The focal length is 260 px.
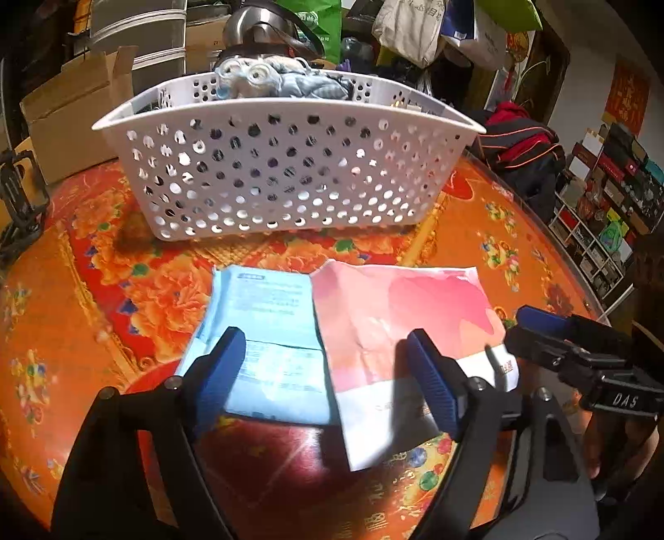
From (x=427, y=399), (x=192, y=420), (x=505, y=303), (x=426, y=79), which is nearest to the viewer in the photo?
(x=192, y=420)

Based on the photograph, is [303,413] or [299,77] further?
[299,77]

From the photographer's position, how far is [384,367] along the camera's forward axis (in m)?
0.110

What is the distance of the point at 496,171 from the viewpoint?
619 mm

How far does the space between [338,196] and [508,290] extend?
20.0 centimetres

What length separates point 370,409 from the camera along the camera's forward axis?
0.318 feet

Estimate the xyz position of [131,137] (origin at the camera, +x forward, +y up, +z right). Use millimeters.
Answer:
(107, 76, -117)

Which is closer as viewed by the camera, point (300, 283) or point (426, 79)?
point (300, 283)

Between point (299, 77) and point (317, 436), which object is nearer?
point (317, 436)

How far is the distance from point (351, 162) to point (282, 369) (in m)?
0.133

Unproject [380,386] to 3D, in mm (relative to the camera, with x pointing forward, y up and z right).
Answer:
(104, -56, 25)

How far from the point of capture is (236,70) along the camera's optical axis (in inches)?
6.08

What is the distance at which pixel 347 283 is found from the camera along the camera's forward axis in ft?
0.467

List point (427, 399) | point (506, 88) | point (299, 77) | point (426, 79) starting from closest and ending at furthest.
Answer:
point (427, 399) < point (299, 77) < point (426, 79) < point (506, 88)

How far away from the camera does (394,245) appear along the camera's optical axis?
0.234 m

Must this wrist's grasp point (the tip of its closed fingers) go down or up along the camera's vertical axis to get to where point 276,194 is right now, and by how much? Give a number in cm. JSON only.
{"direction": "up", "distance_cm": 8.3}

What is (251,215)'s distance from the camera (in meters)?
0.185

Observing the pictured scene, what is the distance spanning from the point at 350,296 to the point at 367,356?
0.116 feet

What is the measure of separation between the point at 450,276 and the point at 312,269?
0.107m

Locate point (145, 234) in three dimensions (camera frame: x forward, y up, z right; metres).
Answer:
(0.204, 0.027, -0.176)

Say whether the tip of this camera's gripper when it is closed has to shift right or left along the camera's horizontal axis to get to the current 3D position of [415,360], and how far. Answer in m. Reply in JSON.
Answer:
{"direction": "right", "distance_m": 0.041}

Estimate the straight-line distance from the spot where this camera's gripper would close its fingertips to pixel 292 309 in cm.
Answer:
2.1

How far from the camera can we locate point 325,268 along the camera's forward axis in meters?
0.158

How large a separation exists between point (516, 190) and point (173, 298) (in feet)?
2.649

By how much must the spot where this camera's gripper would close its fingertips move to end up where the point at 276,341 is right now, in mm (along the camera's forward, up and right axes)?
(-6, -5, -24)

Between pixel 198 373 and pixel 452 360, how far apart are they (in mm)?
96

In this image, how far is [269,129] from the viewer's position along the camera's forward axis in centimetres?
13.1
